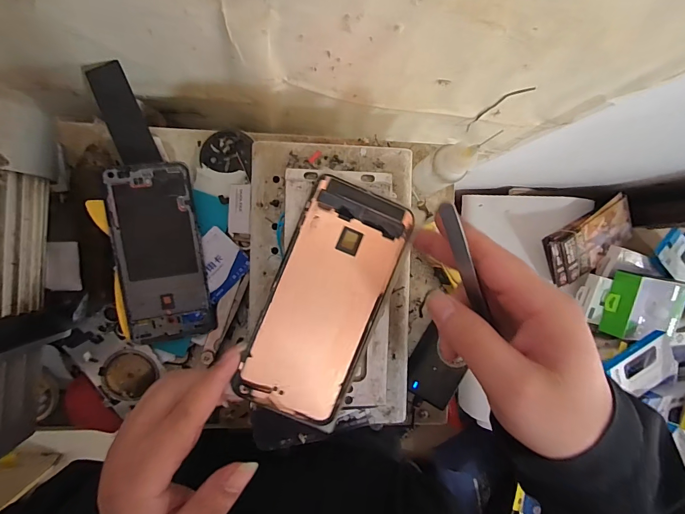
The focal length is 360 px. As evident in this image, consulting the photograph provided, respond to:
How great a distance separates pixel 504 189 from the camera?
2.875 ft

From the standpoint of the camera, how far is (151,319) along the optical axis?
33.6cm

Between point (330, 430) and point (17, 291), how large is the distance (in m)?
0.252

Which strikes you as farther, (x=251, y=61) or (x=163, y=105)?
(x=163, y=105)

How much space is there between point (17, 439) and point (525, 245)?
0.913 metres

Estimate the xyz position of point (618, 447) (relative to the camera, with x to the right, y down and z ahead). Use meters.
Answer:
(0.133, 0.092, 0.172)

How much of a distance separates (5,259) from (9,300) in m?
0.030

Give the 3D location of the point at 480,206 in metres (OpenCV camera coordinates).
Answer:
(0.345, -0.126, 0.892)

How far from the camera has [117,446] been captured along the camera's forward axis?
0.220 m

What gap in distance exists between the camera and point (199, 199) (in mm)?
341

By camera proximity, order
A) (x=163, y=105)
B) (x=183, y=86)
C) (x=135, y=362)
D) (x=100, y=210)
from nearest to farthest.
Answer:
(x=100, y=210) → (x=135, y=362) → (x=183, y=86) → (x=163, y=105)

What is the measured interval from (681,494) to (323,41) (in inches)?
15.22

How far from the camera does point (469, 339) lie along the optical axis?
187 mm

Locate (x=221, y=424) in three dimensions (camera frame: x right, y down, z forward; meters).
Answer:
(-0.127, 0.174, 0.373)

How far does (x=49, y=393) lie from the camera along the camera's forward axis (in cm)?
35.0

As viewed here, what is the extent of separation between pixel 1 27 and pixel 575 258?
96.7 centimetres

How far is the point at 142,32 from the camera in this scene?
0.308 metres

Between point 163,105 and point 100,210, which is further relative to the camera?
point 163,105

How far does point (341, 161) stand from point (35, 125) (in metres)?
0.231

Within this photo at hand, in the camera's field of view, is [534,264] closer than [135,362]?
No

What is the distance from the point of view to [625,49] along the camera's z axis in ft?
1.015

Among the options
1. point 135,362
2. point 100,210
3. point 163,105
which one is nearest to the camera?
point 100,210

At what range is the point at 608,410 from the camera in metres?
0.173
